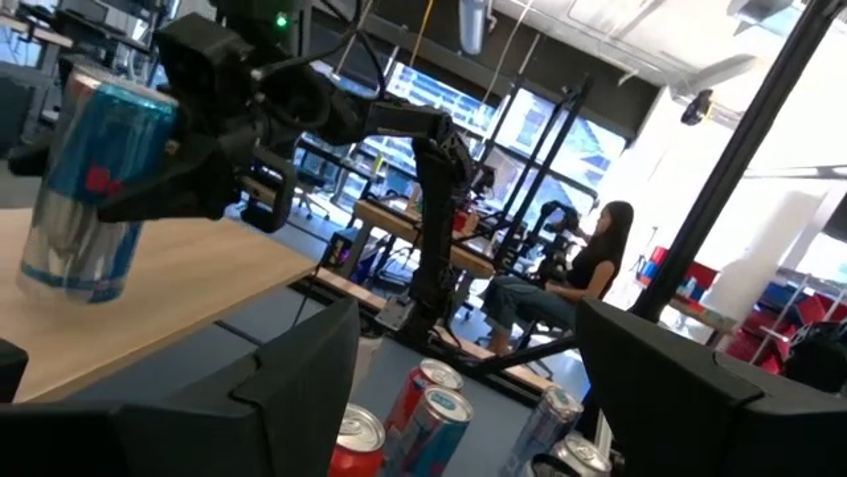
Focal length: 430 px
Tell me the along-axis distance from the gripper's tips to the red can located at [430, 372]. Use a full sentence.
The approach-axis offset between the TCP and the red can located at [430, 372] is 312 millimetres.
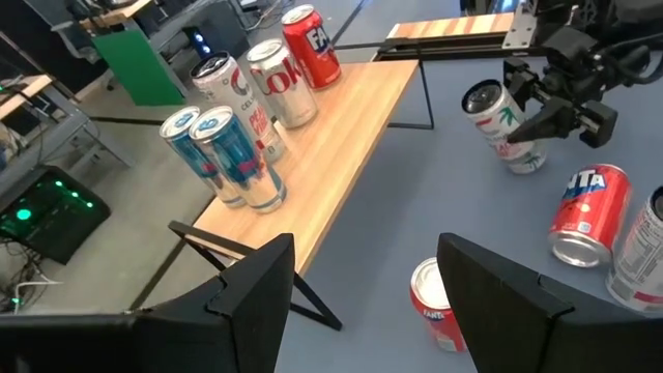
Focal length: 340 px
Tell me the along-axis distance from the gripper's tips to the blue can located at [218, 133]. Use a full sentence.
The approach-axis offset between the TCP and the blue can located at [218, 133] is 208 millimetres.
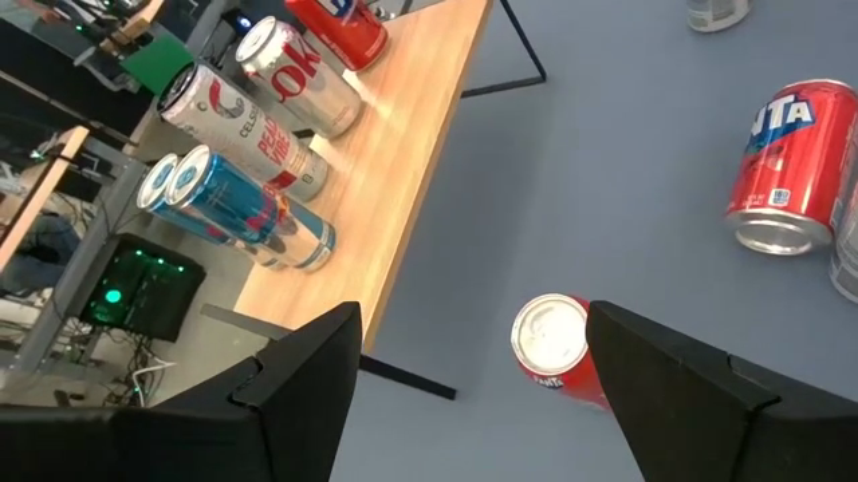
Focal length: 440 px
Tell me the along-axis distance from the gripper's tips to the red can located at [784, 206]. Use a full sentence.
The approach-axis offset between the TCP and the red can located at [784, 206] is 177 millimetres.
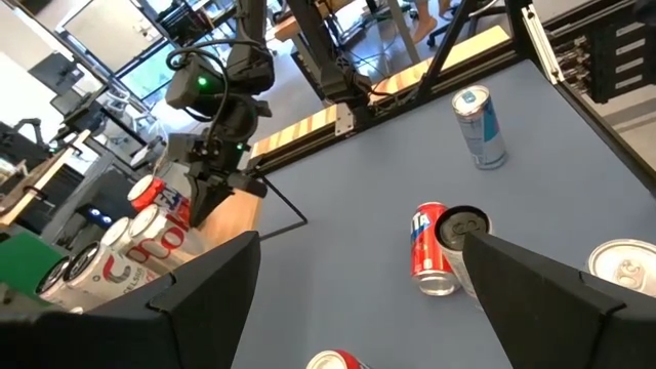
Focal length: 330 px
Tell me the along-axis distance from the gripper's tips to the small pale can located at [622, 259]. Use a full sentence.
The approach-axis offset between the TCP and the small pale can located at [622, 259] is 133 millimetres.
